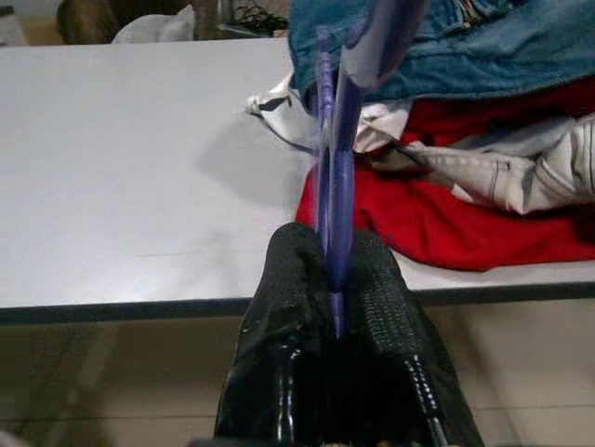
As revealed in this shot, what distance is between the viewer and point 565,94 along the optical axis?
245 mm

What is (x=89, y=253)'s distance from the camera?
25.3 cm

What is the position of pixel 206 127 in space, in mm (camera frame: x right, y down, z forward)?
(-98, -101, 412)

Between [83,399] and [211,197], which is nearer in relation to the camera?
[211,197]

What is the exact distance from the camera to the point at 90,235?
269mm

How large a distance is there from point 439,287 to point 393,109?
0.425ft

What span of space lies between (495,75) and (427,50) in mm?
47

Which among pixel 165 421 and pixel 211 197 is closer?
pixel 211 197

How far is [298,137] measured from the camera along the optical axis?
35.8cm

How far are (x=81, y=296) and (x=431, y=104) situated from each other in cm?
25.8

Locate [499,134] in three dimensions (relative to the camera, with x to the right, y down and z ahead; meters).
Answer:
(0.147, -0.061, 0.270)

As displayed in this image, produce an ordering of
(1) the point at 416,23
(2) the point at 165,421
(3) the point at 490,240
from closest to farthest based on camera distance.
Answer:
1. (1) the point at 416,23
2. (3) the point at 490,240
3. (2) the point at 165,421

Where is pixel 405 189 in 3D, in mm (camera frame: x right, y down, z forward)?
(80, -22, 273)

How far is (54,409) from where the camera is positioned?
0.861 m

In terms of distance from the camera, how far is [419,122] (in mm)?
269

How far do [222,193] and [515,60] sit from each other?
0.226m

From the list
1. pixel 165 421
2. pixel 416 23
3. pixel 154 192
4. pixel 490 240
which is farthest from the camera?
pixel 165 421

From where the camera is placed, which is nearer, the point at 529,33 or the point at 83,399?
the point at 529,33

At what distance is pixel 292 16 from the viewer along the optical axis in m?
0.304

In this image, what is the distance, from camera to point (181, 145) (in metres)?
0.380

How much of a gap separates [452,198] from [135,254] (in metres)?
0.218

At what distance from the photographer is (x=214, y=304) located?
21.7cm

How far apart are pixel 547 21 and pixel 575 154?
0.284ft
